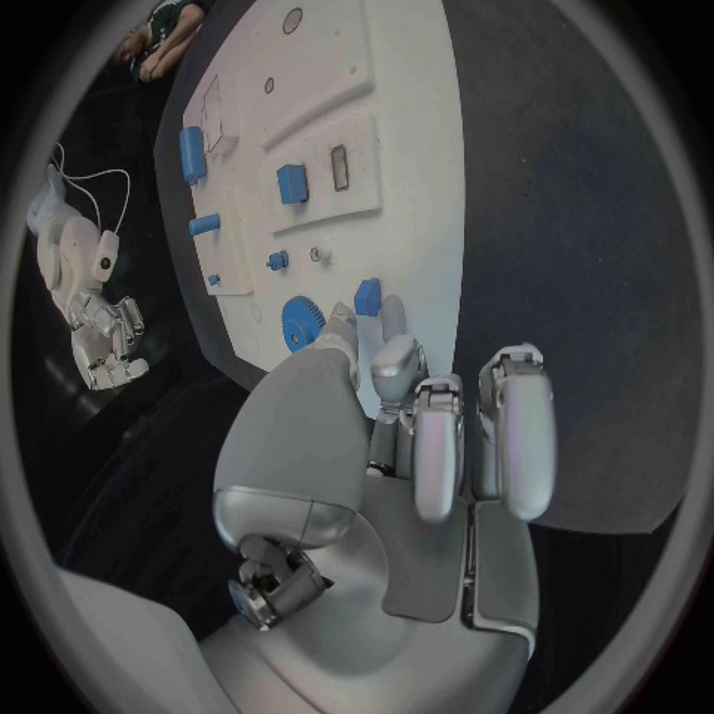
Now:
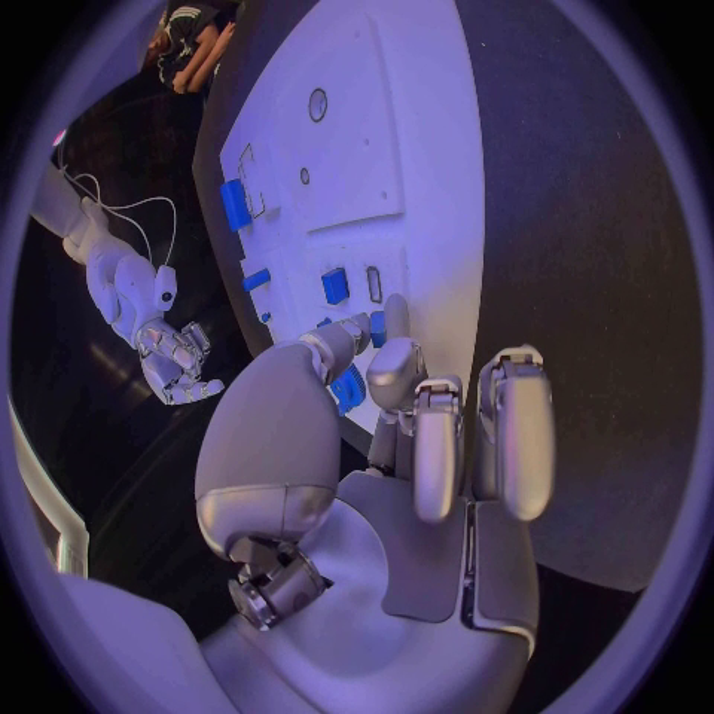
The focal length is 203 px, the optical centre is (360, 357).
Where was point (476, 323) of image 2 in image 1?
[464, 183]
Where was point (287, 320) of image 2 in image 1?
[237, 274]
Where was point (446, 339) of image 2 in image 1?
[430, 214]
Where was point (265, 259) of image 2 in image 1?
[217, 204]
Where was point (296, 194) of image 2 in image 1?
[258, 108]
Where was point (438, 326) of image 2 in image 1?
[418, 199]
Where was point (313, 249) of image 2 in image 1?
[269, 161]
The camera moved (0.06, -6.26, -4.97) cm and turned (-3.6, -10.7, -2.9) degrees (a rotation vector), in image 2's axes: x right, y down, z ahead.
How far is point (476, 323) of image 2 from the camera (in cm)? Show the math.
Same point in image 1: (464, 183)
Lens distortion: too large to triangulate
Estimated depth ≈ 12.2 cm
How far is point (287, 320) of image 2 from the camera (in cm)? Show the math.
Same point in image 1: (237, 274)
Lens distortion: too large to triangulate
Estimated depth ≈ 29.3 cm
